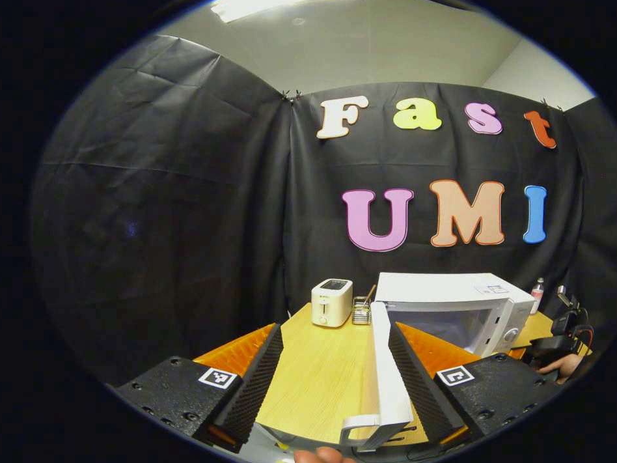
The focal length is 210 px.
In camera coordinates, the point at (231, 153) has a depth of 73.7 centimeters.
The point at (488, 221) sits 63.0 centimeters from the camera.
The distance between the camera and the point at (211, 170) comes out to 65.8 centimeters.
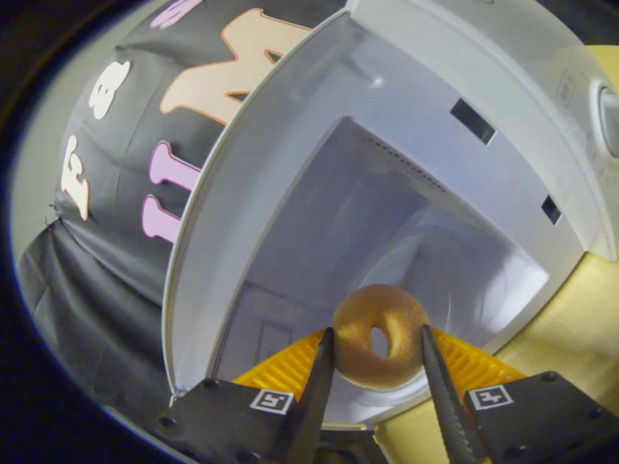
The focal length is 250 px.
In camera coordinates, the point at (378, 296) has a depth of 13.5 centimeters.
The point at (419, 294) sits 22.4 centimeters from the camera.
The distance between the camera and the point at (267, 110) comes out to 7.6 centimeters.
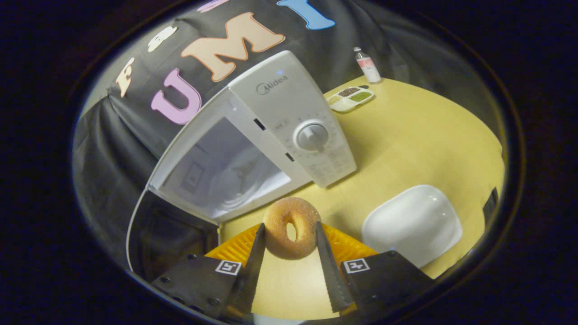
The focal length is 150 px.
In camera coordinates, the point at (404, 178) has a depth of 19.4 centimeters.
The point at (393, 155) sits 23.3 centimeters from the camera.
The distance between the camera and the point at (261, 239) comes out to 11.0 centimeters.
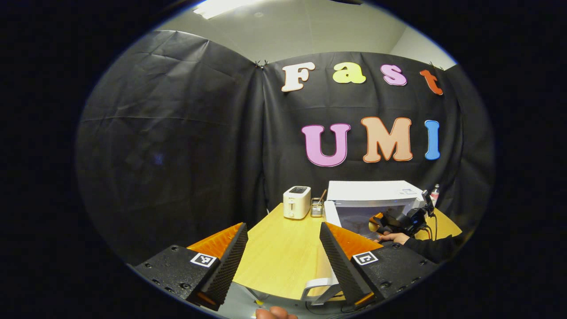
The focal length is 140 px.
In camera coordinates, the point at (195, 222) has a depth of 50.8 centimeters.
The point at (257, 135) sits 101.5 centimeters from the camera.
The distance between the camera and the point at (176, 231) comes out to 40.2 centimeters.
